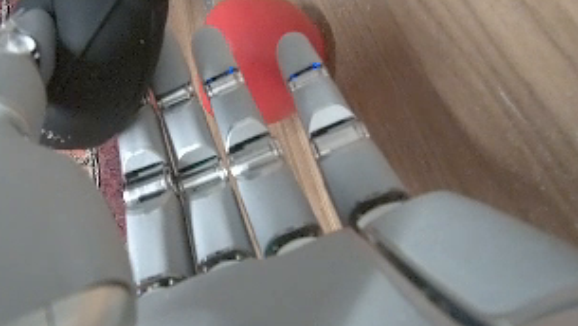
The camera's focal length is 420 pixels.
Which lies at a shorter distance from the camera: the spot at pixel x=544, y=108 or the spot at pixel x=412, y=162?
the spot at pixel x=544, y=108
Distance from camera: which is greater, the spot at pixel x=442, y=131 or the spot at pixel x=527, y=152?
the spot at pixel x=442, y=131
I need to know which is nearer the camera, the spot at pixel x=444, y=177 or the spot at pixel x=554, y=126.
the spot at pixel x=554, y=126
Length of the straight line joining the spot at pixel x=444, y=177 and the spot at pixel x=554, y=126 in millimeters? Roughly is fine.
45 millimeters
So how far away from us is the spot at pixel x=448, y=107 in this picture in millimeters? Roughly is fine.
202 millimeters
